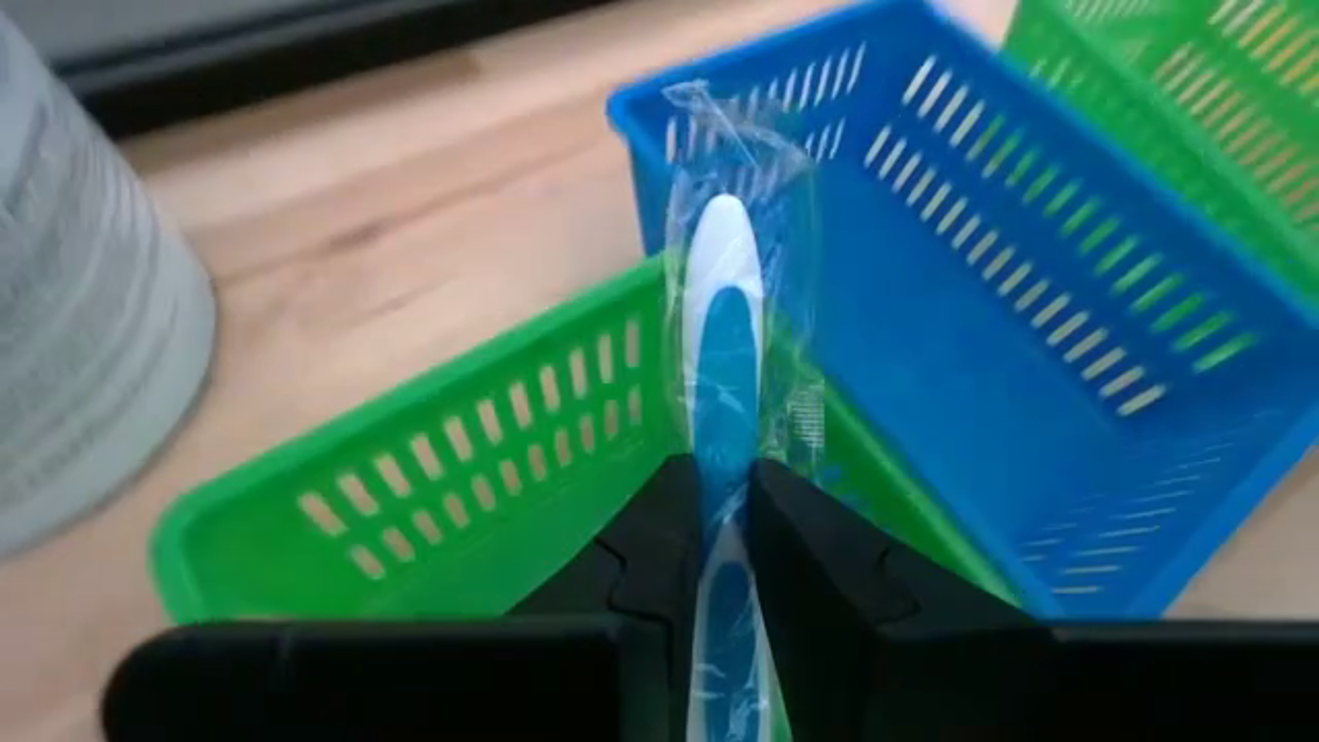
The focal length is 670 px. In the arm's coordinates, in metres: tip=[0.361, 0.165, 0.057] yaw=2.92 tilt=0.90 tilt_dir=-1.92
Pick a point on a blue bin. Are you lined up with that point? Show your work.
Blue bin: at (1072, 413)
Spot straight below the gripper: (668, 585)
Offset right in the image ≈ 0.121 m
Offset up in the image ≈ 0.052 m
Image right, in the arm's axes = (cos(yaw), sin(yaw)) = (cos(2.92), sin(2.92)) = (-0.976, 0.220)
Image up, in the arm's axes = (-sin(yaw), cos(yaw)) = (-0.220, -0.976)
Move = offset right × image right + offset up × image up = 0.121 × (-0.976, 0.220) + 0.052 × (-0.220, -0.976) = (-0.130, -0.024) m
New position = tip + move = (0.361, 0.165) + (-0.130, -0.024) = (0.231, 0.141) m
Distance to move = √((-0.130)² + (-0.024)²) = 0.132 m
Lined up (within 0.02 m)? 0.132 ≥ 0.02, so no
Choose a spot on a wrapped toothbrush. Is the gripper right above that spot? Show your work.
Wrapped toothbrush: at (720, 353)
Spot straight below the gripper: (668, 585)
Offset right in the image ≈ -0.003 m
Offset up in the image ≈ 0.019 m
Image right, in the arm's axes = (cos(yaw), sin(yaw)) = (cos(2.92), sin(2.92)) = (-0.976, 0.220)
Image up, in the arm's axes = (-sin(yaw), cos(yaw)) = (-0.220, -0.976)
Move = offset right × image right + offset up × image up = -0.003 × (-0.976, 0.220) + 0.019 × (-0.220, -0.976) = (-0.001, -0.019) m
New position = tip + move = (0.361, 0.165) + (-0.001, -0.019) = (0.360, 0.146) m
Distance to move = √((-0.001)² + (-0.019)²) = 0.019 m
Lined up (within 0.02 m)? 0.019 < 0.02, so yes
